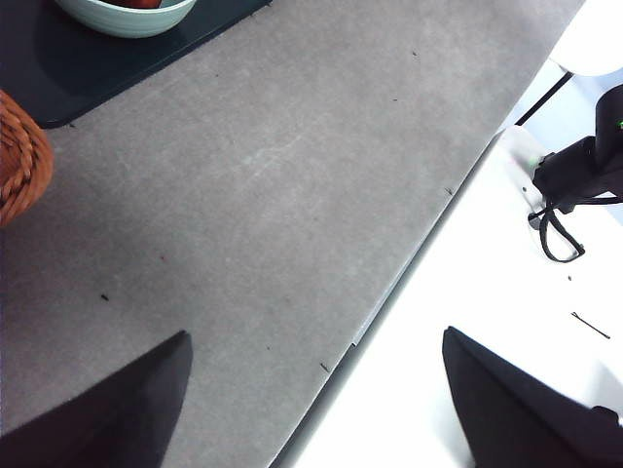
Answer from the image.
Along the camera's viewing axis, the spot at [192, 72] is 0.36 m out.
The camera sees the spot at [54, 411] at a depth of 0.08 m.
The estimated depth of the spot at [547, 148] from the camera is 0.57 m.
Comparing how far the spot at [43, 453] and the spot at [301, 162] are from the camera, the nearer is the spot at [43, 453].
